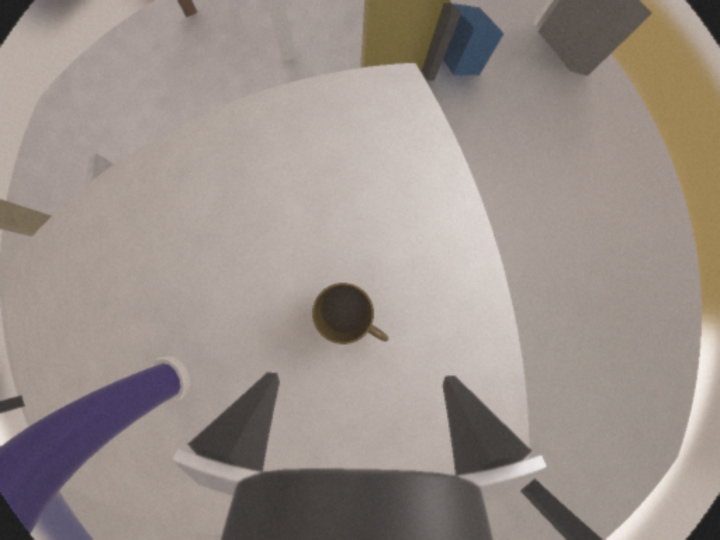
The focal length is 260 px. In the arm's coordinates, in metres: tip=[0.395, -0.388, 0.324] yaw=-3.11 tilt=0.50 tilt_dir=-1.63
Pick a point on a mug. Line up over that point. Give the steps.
Mug: at (345, 314)
Going straight down, the gripper lands at: (353, 318)
Error right in the image ≈ -0.013 m
Error up in the image ≈ 0.007 m
Image right, in the arm's axes = (cos(yaw), sin(yaw)) = (cos(-3.11), sin(-3.11)) = (-1.000, -0.032)
Image up, in the arm's axes = (-sin(yaw), cos(yaw)) = (0.032, -1.000)
Move = error right * image right + error up * image up = -0.013 * (-1.000, -0.032) + 0.007 * (0.032, -1.000) = (0.013, -0.007) m
Goal = tip + move = (0.395, -0.388) + (0.013, -0.007) = (0.408, -0.395) m
Distance to move = sqrt(0.013^2 + (-0.007)^2) = 0.015 m
Lined up before moving (within 0.02 m)? 0.015 < 0.02, so yes
